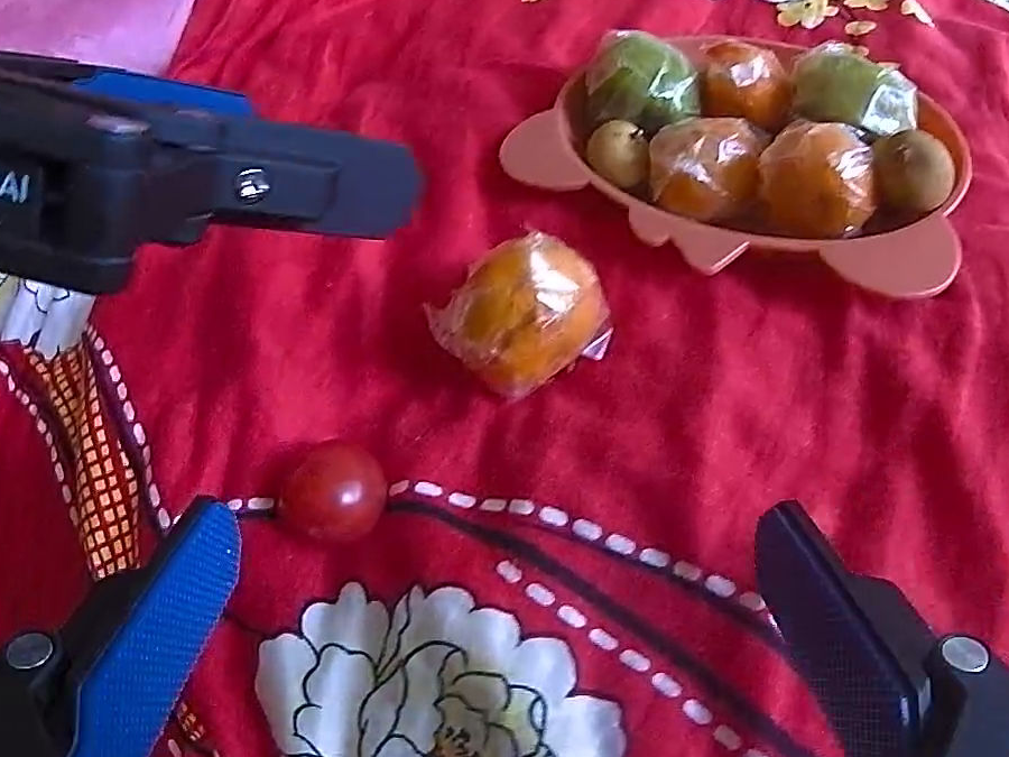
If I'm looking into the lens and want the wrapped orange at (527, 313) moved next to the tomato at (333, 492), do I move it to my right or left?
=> right
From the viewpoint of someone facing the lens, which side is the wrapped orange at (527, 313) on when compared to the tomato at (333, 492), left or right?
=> left
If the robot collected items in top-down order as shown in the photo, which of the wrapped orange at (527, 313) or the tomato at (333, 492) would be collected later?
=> the tomato
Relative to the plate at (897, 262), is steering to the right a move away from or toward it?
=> toward
